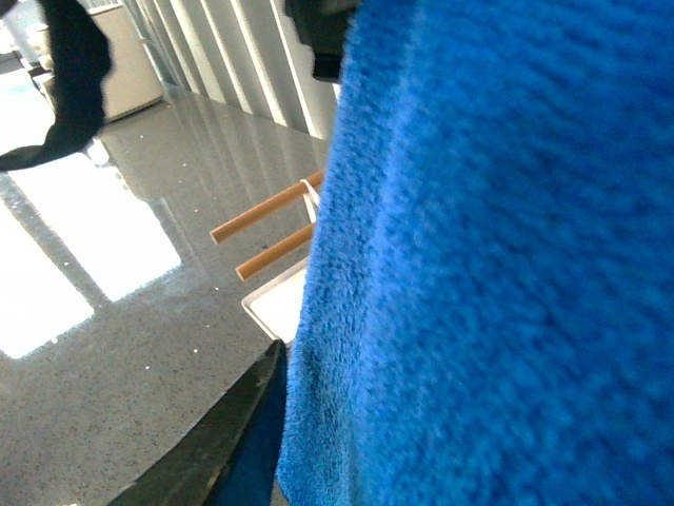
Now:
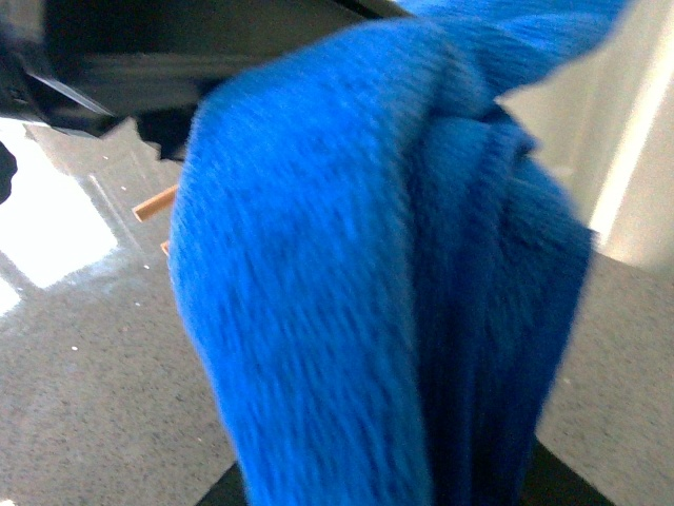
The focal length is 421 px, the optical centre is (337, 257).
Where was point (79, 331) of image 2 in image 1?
[152, 351]
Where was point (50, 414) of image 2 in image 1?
[122, 434]
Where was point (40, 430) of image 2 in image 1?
[113, 449]
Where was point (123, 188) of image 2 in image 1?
[195, 210]
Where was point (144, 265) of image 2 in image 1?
[214, 286]
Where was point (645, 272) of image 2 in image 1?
out of view
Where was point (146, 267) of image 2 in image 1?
[216, 288]
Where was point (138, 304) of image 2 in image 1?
[208, 326]
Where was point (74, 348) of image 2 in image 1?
[147, 367]
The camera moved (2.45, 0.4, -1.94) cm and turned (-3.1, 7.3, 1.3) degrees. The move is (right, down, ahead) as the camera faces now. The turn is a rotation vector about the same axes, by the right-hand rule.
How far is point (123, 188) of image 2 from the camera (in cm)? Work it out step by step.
In image 1: (195, 210)
Lens distortion: small
Without the rotation = (195, 210) rotated by (3.1, -7.3, -1.3) degrees = (129, 188)
Disparity in x = 129 - 123 = 6 px, too small to triangulate
Depth by eye ≈ 79.2 cm
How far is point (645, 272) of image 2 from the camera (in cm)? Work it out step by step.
In image 1: out of view, so can't triangulate
Depth by eye ≈ 45.6 cm
